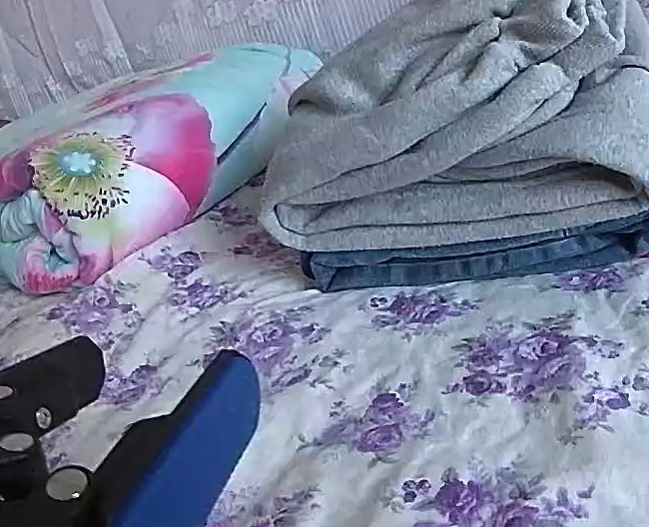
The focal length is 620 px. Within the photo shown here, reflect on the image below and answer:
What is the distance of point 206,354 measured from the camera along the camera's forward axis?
0.367 metres

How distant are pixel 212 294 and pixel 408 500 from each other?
25.1 cm

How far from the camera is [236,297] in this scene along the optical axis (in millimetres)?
424

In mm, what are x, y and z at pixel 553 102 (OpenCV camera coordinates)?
(117, -83, 293)

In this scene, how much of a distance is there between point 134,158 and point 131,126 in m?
0.042

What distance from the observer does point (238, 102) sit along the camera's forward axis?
61.2 cm

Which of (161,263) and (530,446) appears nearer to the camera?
(530,446)

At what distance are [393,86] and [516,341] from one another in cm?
17.1

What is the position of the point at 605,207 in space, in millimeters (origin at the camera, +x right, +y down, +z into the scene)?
(150, -29, 305)

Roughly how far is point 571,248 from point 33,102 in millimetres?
964

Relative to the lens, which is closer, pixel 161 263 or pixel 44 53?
pixel 161 263

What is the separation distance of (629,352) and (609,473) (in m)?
0.083

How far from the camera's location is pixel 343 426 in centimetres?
27.9

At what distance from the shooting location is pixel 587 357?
0.863ft

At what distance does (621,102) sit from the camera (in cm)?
28.4

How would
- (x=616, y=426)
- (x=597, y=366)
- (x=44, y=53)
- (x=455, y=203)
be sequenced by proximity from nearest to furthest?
1. (x=616, y=426)
2. (x=597, y=366)
3. (x=455, y=203)
4. (x=44, y=53)

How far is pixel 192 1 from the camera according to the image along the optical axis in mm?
784

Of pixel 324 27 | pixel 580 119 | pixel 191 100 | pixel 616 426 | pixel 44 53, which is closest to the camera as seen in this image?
pixel 616 426

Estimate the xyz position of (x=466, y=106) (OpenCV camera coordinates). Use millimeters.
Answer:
(72, -81, 304)

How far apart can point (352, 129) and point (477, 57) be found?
8.0 cm

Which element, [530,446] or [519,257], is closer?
[530,446]

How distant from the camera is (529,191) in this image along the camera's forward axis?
318 millimetres

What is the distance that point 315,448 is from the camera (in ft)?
0.879
